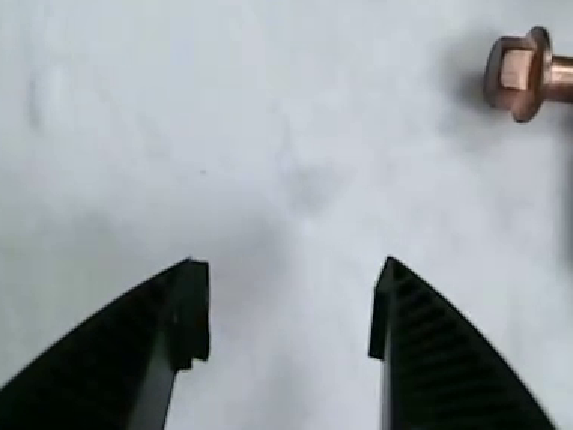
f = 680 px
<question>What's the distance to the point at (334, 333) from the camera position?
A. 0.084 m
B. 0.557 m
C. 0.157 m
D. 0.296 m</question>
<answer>C</answer>
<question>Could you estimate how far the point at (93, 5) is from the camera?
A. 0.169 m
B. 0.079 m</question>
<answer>A</answer>
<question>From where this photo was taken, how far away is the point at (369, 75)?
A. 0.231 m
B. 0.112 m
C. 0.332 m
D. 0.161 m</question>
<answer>D</answer>
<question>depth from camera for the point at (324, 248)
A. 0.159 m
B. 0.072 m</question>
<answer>A</answer>
